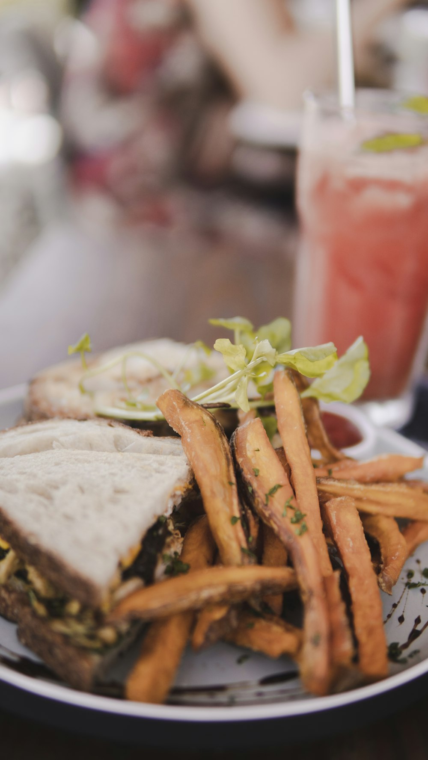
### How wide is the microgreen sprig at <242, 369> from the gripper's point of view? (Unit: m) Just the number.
0.034

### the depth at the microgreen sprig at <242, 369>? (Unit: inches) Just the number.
10.5

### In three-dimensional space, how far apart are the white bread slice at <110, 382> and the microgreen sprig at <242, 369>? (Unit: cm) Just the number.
7.1

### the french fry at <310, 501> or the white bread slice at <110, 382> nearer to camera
french fry

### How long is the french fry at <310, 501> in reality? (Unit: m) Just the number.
0.093

